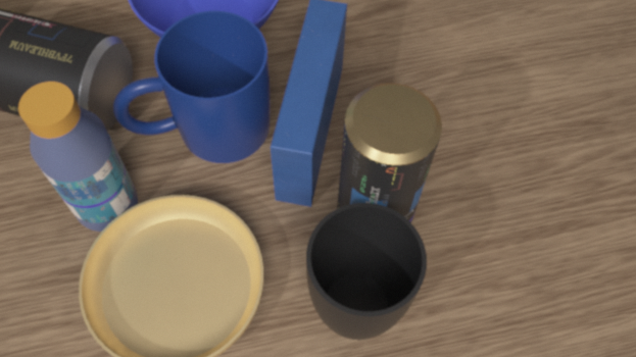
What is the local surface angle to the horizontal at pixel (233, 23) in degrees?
90°

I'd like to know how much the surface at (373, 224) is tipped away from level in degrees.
88°

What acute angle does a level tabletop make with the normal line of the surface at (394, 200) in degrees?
0°

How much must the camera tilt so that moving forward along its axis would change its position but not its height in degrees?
62°

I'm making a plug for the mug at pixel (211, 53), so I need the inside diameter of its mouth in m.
0.071 m

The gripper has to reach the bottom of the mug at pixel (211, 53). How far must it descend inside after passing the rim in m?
0.084 m

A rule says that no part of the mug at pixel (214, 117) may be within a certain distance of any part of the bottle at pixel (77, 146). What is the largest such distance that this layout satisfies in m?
0.020 m

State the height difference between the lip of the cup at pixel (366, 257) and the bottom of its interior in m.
0.087 m

